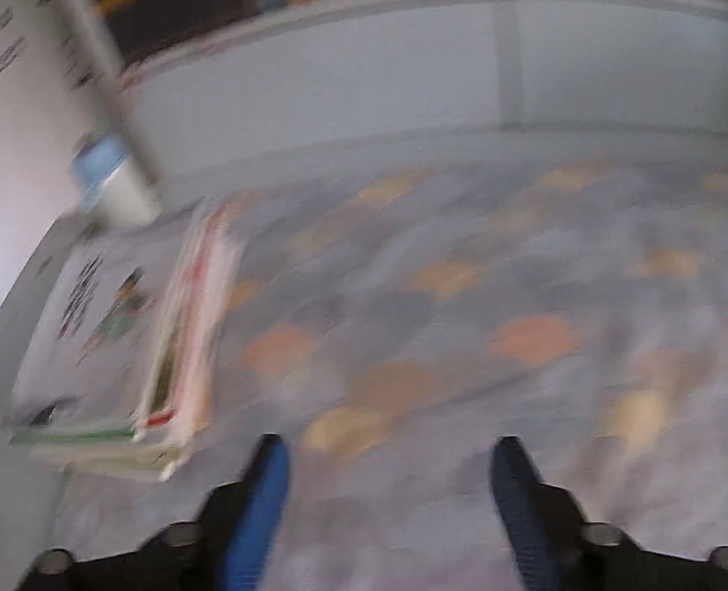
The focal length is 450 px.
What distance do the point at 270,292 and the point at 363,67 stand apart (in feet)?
0.92

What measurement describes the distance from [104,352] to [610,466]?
35.3 centimetres

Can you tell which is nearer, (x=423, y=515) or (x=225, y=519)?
(x=225, y=519)

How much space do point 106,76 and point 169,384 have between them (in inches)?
18.47

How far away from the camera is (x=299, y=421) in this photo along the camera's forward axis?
0.976ft

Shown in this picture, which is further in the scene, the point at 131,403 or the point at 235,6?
the point at 235,6

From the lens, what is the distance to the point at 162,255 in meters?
0.36

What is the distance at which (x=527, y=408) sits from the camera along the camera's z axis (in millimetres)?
266

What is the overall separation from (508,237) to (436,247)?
6.2 cm

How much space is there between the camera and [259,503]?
3.56 inches

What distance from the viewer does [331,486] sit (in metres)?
0.26

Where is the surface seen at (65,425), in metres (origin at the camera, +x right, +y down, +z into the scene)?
(-0.217, 0.088, 0.265)

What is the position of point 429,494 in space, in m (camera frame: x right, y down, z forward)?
(0.038, 0.116, 0.245)

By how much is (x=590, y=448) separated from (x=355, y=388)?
0.523 ft

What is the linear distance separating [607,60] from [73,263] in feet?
2.01

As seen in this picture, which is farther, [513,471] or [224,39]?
[224,39]

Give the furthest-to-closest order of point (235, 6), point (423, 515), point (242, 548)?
1. point (235, 6)
2. point (423, 515)
3. point (242, 548)

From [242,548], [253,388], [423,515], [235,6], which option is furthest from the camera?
[235,6]

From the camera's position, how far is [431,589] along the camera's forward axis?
0.21 m

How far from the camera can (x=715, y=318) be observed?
0.27 m

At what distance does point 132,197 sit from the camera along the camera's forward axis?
1.620 feet

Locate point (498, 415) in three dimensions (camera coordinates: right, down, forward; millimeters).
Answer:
(84, 75, 267)

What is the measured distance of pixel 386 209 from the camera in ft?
1.42
